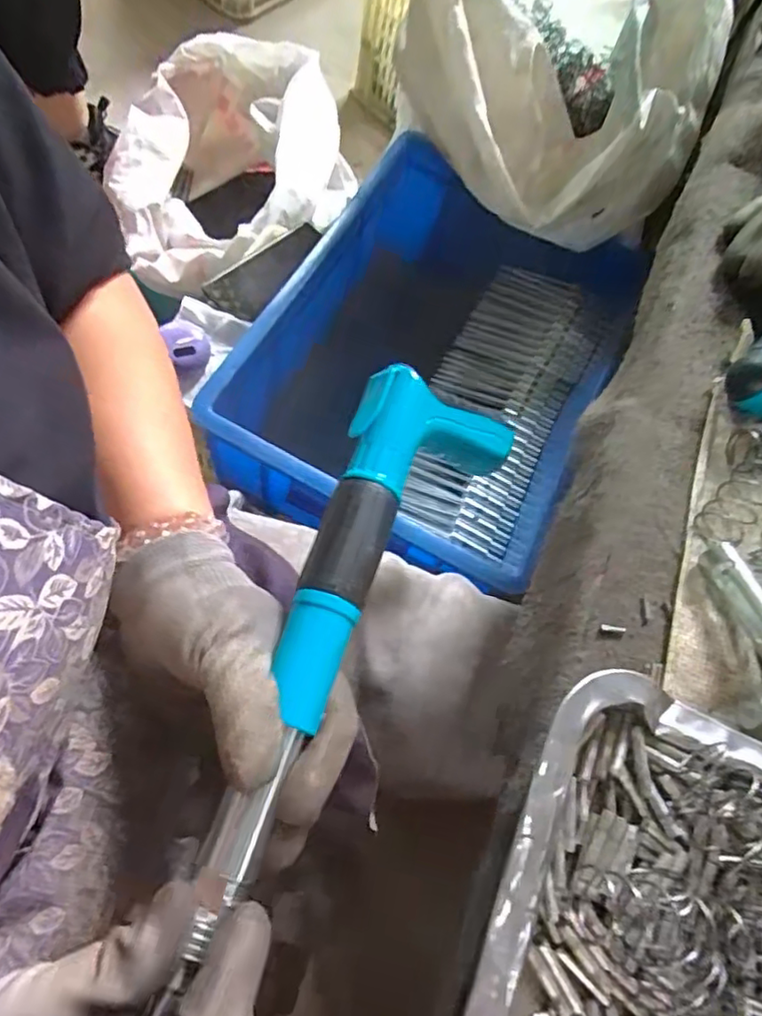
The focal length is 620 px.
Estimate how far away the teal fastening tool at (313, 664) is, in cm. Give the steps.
Edges: (509, 426), (184, 963)
True size parallel to the image plane ≈ 30.5 cm
Apparent size = √((509 − 184)² + (963 − 426)²) = 628 px
Depth = focal length × true size ÷ apparent size = 620 × 30.5 ÷ 628 = 30.1 cm
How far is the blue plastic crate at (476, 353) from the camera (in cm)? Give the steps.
Edges: (428, 141), (274, 516)
True size parallel to the image plane ≈ 37.9 cm
Apparent size = √((428 − 274)² + (516 − 141)²) = 405 px
Depth = focal length × true size ÷ apparent size = 620 × 37.9 ÷ 405 = 58.0 cm
